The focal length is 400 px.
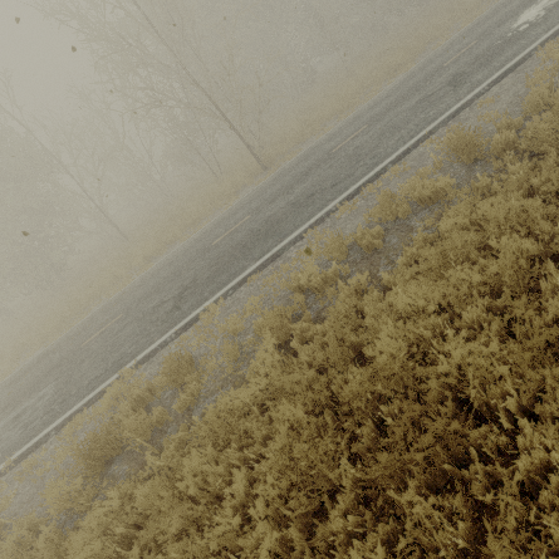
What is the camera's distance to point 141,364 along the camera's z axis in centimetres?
974

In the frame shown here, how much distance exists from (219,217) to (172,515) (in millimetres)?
12072

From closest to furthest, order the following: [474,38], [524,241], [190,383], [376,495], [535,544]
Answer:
1. [535,544]
2. [376,495]
3. [524,241]
4. [190,383]
5. [474,38]

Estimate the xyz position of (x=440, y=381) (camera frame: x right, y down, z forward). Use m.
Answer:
(1.68, 1.05, 4.05)

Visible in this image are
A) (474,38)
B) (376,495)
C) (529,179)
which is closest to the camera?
(376,495)

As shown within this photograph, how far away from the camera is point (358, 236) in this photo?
24.0 feet

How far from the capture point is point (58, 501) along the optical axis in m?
6.43

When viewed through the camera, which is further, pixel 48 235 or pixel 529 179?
pixel 48 235

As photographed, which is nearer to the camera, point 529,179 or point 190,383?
point 529,179

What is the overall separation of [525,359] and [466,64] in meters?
11.6

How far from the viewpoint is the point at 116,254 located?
23.8m

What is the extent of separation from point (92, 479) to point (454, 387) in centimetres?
598

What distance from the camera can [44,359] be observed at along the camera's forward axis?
583 inches

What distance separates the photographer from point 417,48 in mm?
18379

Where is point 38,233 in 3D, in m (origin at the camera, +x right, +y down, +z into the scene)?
(-14.61, -2.93, 26.55)

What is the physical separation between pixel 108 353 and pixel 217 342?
433 cm

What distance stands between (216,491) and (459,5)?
82.1 ft

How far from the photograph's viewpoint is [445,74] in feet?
39.8

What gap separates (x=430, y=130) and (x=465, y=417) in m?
8.00

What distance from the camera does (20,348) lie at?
65.0ft

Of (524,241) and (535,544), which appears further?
(524,241)

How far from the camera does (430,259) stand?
17.5 feet

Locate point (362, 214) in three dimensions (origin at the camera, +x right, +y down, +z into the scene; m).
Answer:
(1.88, -1.47, 8.75)
